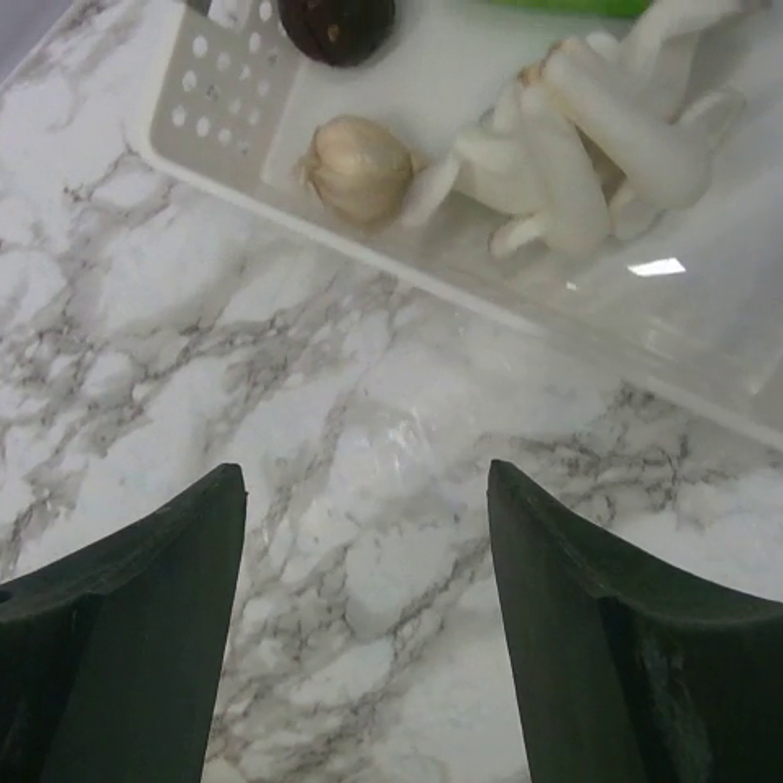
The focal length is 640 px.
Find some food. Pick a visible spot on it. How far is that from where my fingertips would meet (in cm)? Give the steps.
Where the fingertips would meet: pixel (364, 479), depth ≈ 14.9 cm
Food: pixel (341, 33), depth ≈ 28.7 cm
Forward = object depth - fingertip depth = 28.7 - 14.9 = 13.8 cm
Right of the fingertips ≈ -1.6 cm
Down from the fingertips ≈ -18.3 cm
Distance = sqrt(forward^2 + right^2 + down^2) = sqrt(13.8^2 + (-1.6)^2 + (-18.3)^2) = 23.0 cm
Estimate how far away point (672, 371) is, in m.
0.283
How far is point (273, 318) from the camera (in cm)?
35.0
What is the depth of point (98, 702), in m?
0.073
